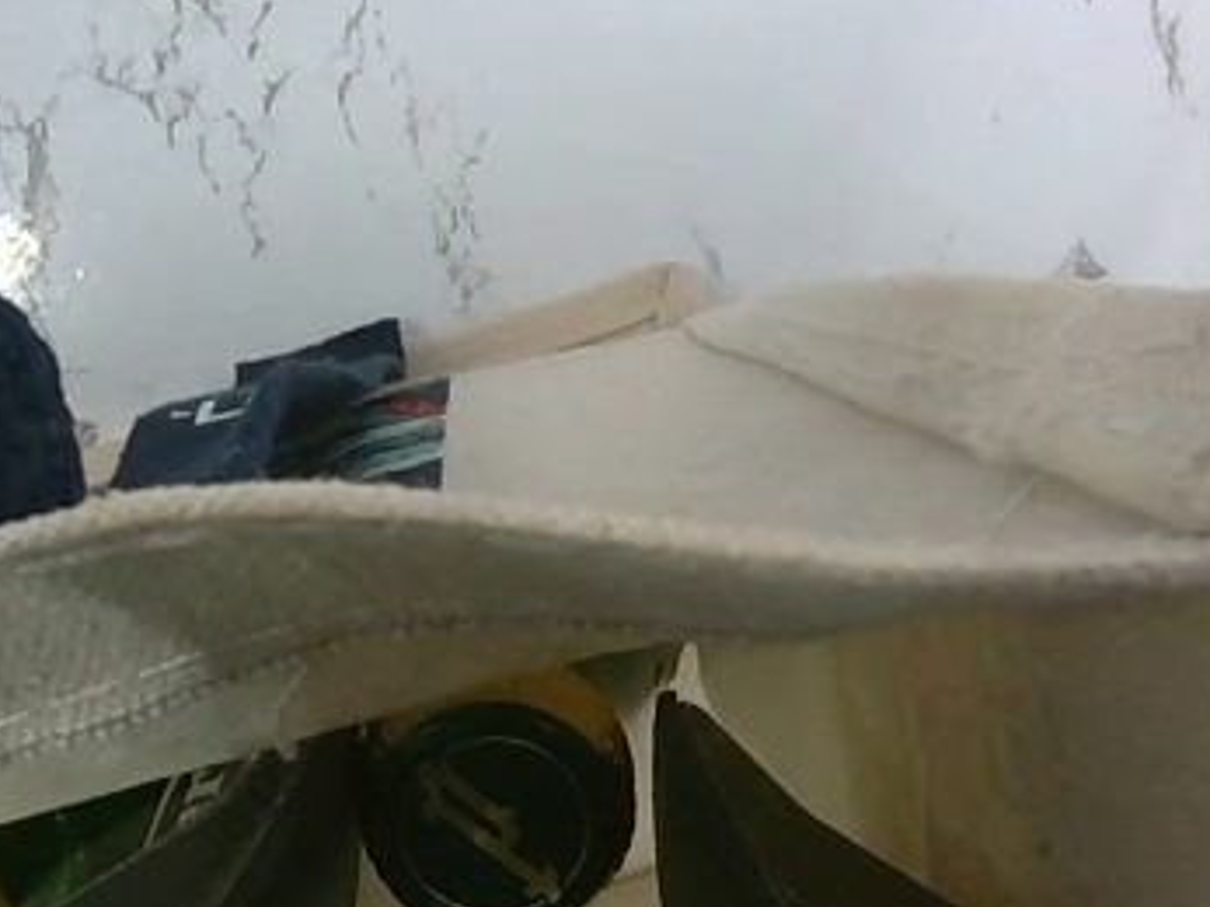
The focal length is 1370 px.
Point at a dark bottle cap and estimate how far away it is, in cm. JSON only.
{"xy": [503, 804], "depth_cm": 13.2}
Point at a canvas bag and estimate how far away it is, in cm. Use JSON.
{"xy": [922, 556], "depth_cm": 6.6}
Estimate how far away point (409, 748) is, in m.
0.131
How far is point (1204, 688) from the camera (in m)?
0.069
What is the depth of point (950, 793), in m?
0.099
